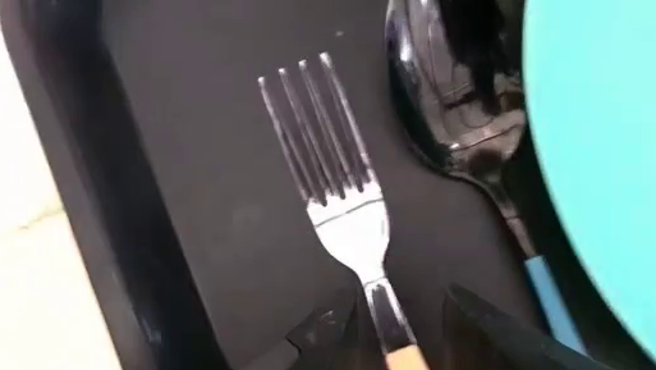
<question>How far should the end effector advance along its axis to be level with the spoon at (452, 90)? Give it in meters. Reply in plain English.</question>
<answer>The fingertips would draw level with the spoon at (452, 90) after a forward move of 0.038 m.</answer>
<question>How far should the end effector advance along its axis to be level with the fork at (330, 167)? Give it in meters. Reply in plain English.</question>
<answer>The fingertips would draw level with the fork at (330, 167) after a forward move of 0.044 m.</answer>
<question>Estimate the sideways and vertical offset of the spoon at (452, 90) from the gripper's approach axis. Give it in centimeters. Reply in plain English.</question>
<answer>The sideways and vertical offset from the gripper's axis to the spoon at (452, 90) is 1.8 cm to the right and 5.4 cm up.</answer>
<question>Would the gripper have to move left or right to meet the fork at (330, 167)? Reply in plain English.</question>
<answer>Relative to my fingers, the fork at (330, 167) is on my left.</answer>
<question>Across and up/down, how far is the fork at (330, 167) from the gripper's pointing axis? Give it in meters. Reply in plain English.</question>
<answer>Aligning the claw with the fork at (330, 167) in the tool frame takes 0.020 m to the left and 0.029 m up.</answer>
